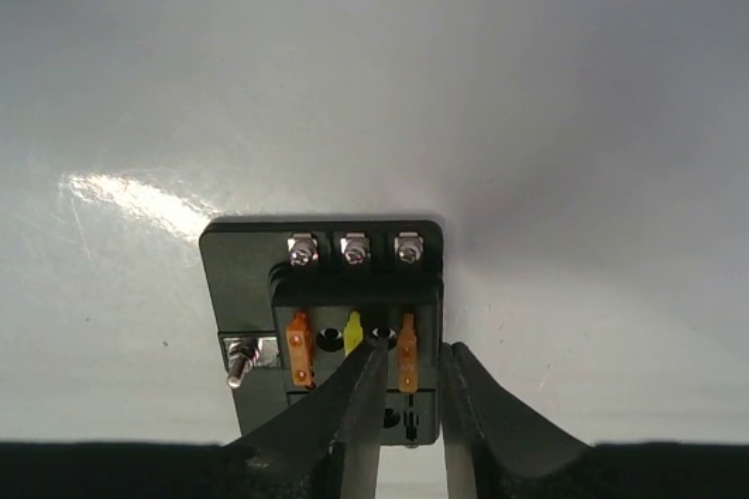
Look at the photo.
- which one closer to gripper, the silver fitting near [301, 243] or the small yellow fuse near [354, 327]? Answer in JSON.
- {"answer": "small yellow fuse"}
